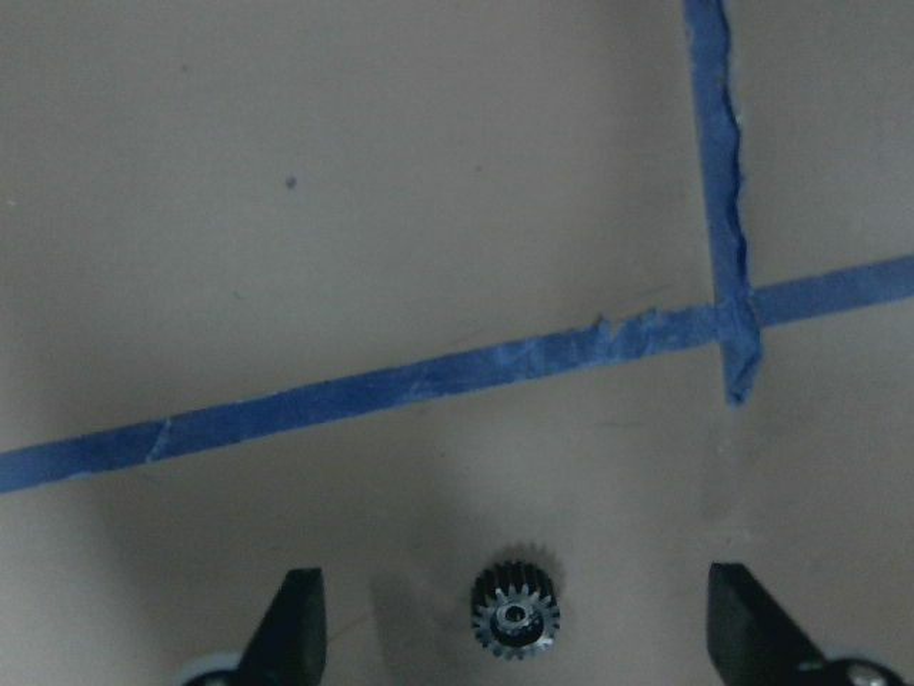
the small black toothed bearing gear, width
22 millimeters
